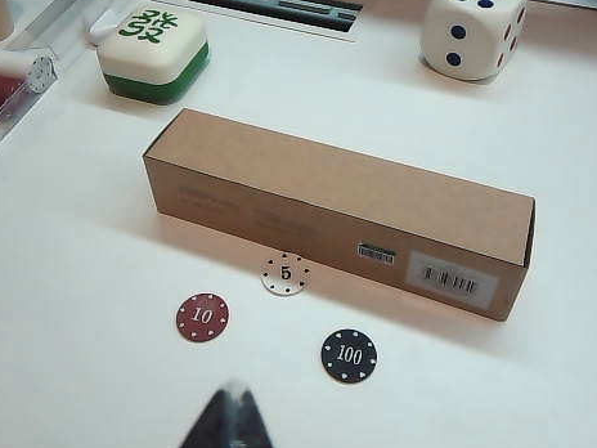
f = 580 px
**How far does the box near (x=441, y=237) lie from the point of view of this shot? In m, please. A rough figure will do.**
Approx. 0.40m.

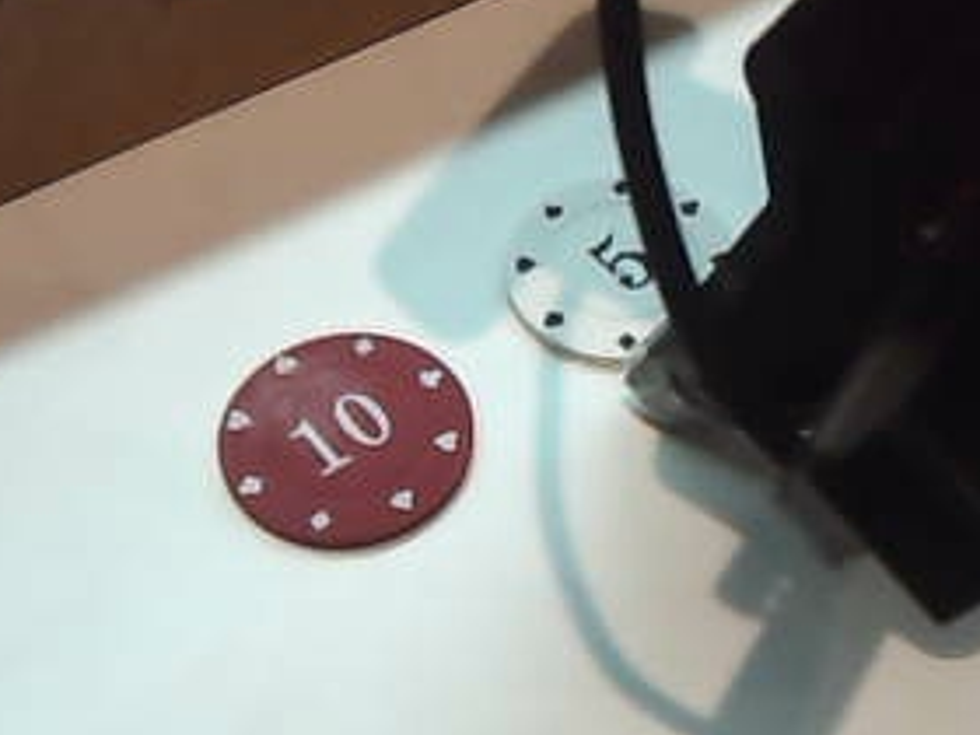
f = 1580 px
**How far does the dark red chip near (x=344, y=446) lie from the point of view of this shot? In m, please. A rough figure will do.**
Approx. 0.24m.

